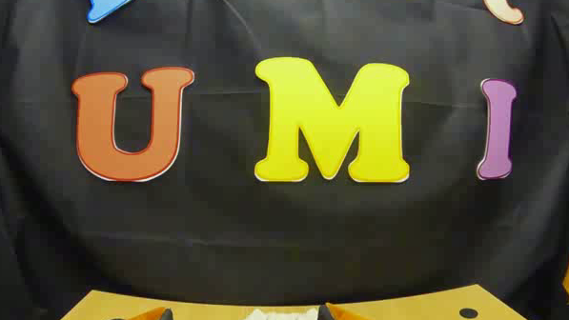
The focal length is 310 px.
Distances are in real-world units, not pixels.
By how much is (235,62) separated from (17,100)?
0.601 m

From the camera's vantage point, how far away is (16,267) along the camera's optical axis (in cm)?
57.9

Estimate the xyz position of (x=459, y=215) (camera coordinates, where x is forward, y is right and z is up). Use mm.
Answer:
(678, 454, -149)

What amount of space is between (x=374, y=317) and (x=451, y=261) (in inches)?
10.80

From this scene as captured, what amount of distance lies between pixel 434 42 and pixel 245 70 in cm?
47.8

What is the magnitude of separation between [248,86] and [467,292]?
2.851ft

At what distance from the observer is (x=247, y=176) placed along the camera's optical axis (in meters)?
0.632

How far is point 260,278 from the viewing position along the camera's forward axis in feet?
2.161

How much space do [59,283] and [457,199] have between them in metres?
1.123

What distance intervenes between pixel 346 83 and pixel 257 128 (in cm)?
22.2

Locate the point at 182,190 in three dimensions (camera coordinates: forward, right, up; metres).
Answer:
(0.643, -0.225, -0.076)

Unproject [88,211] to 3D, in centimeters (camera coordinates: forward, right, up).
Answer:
(62.6, -47.9, -13.8)

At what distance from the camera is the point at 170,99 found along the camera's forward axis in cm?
63.8

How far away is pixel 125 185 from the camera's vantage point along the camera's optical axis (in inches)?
25.02

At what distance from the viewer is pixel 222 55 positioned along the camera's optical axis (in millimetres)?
635

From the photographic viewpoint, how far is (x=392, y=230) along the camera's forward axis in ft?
2.157

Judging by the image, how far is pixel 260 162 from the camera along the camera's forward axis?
2.059 feet

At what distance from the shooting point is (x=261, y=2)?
637mm
